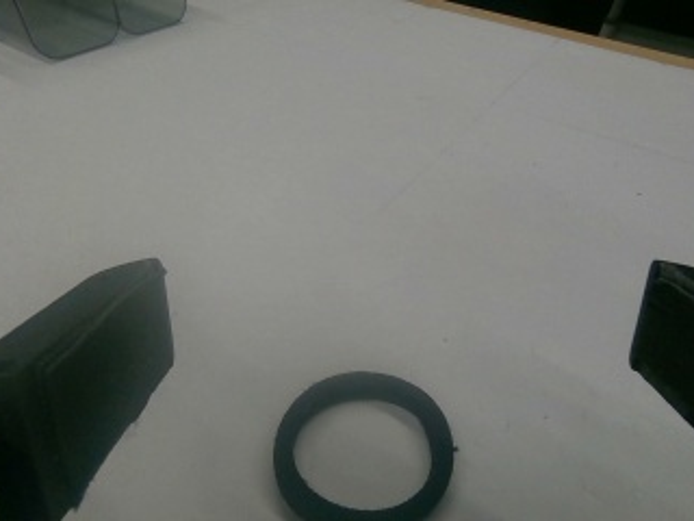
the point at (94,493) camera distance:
11.8 centimeters
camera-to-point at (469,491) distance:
12.2 centimeters
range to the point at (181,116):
25.9 centimeters
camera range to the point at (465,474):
12.5 centimeters
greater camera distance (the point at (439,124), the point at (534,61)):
the point at (534,61)
